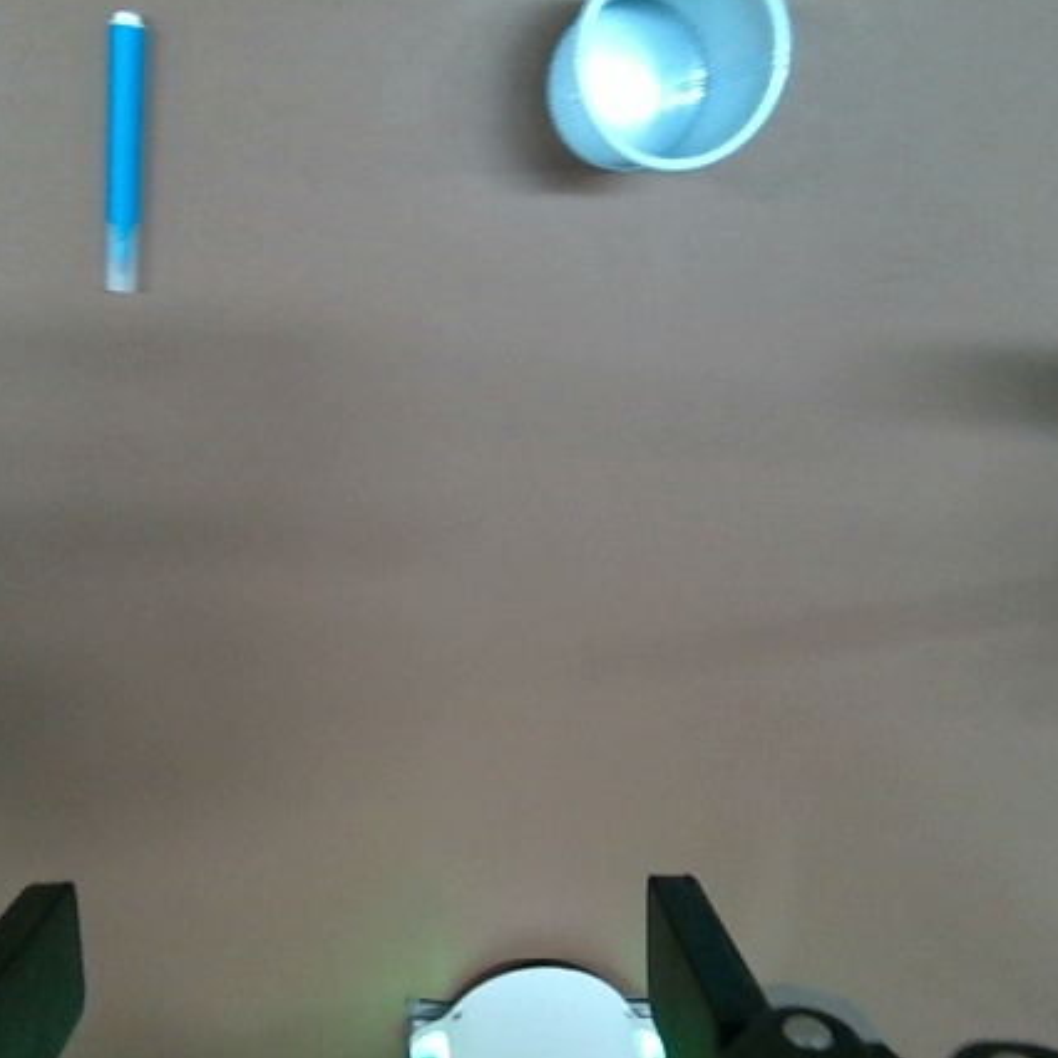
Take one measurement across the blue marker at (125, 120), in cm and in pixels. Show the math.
True size ≈ 13.3 cm
Opposite edges: (121, 291), (129, 11)
Apparent size = √((129 − 121)² + (291 − 11)²) = 280 px
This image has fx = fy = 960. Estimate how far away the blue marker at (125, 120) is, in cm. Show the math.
Distance from the camera = focal length × true size ÷ apparent size = 960 × 13.3 ÷ 280 = 45.6 cm
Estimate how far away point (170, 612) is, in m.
0.58
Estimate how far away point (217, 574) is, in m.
0.57
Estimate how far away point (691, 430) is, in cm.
55.5
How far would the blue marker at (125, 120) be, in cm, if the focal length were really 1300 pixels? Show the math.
Distance from the camera = focal length × true size ÷ apparent size = 1300 × 13.3 ÷ 280 = 61.8 cm
